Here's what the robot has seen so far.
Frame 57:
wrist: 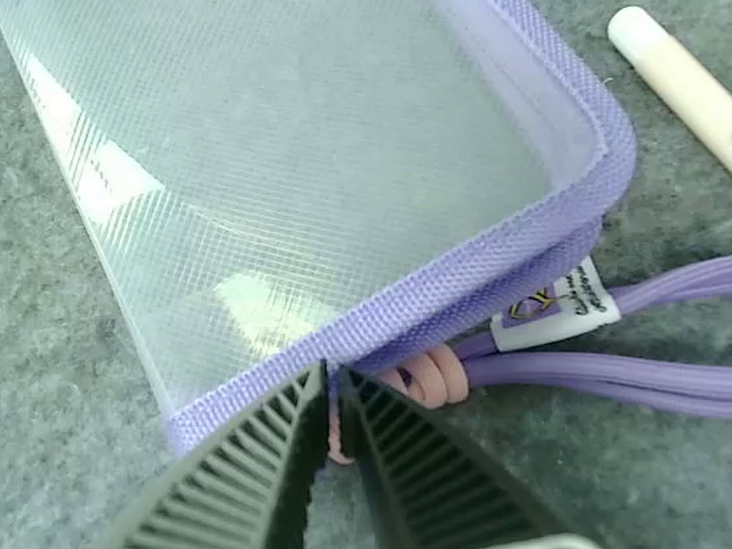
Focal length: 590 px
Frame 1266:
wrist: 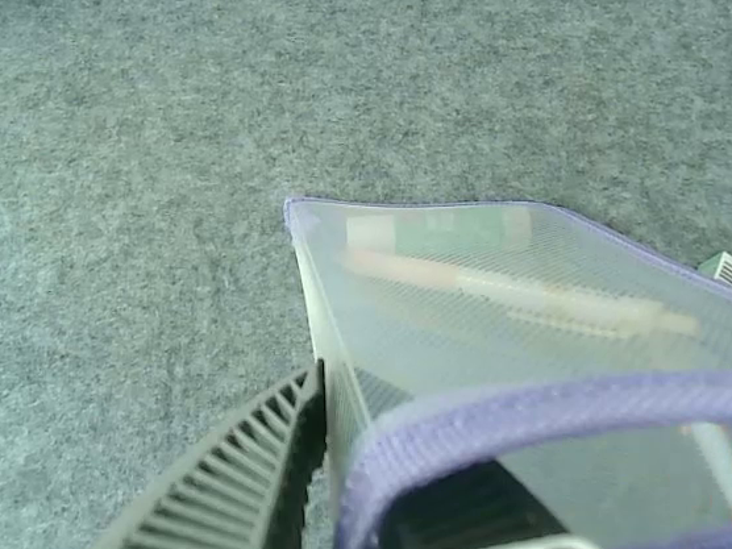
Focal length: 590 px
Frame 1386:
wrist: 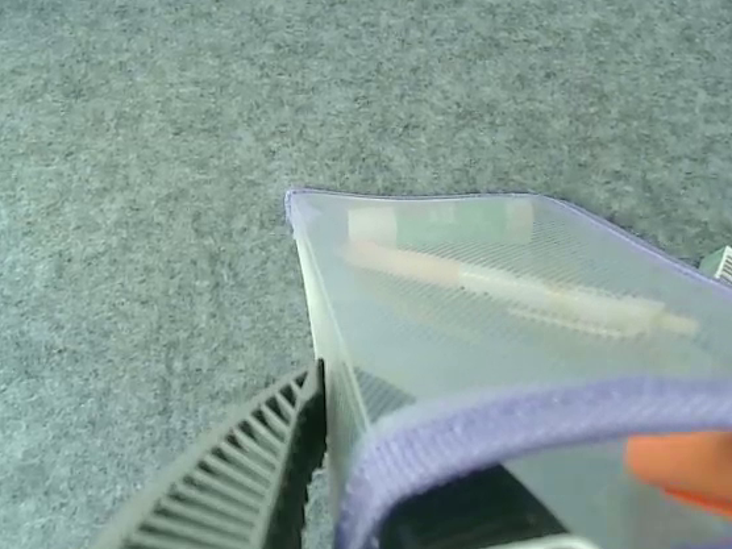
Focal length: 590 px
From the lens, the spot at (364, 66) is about 32 cm away.
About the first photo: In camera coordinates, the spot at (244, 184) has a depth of 17 cm.
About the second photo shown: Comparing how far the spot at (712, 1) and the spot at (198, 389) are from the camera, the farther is the spot at (712, 1).
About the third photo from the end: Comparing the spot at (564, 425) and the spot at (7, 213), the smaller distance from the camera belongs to the spot at (564, 425).
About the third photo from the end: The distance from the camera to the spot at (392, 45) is 18 cm.
